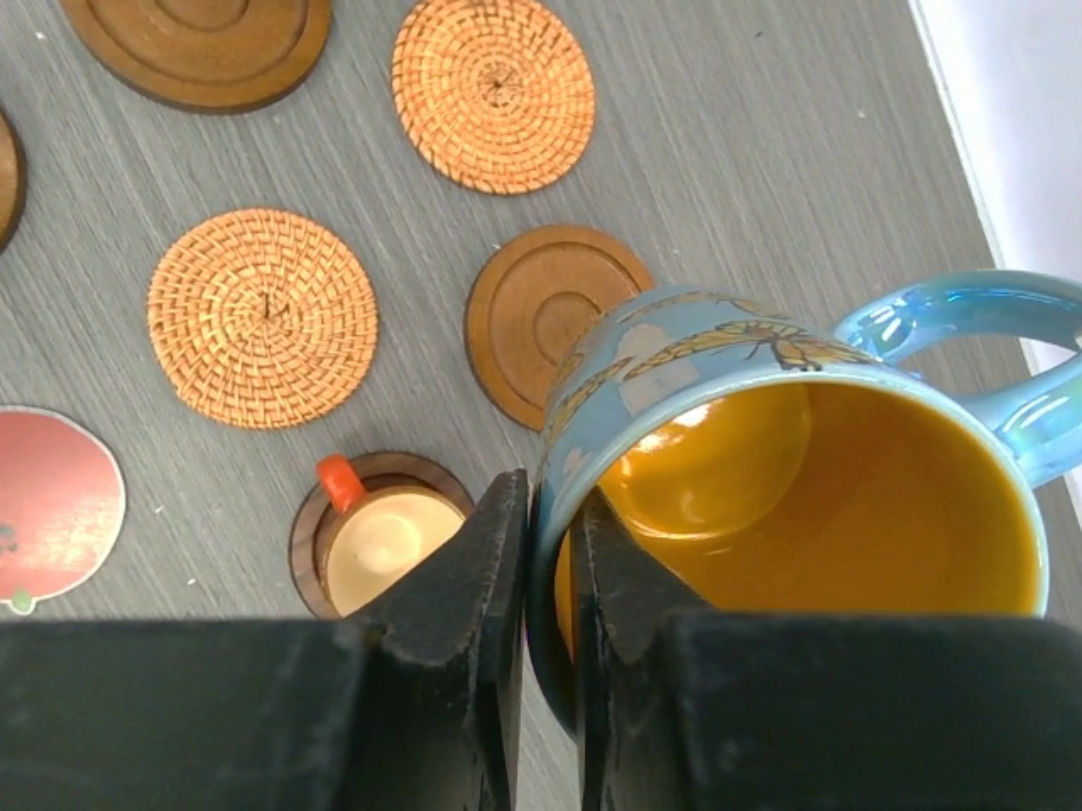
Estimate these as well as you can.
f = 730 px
Is the woven straw coaster at (261, 294) thinner than 20 centimeters in width? Yes or no?
=> yes
Getting the woven straw coaster at (261, 294) to the dark brown round wooden coaster at (565, 271) means moving it which way on screen, right or left?
=> right
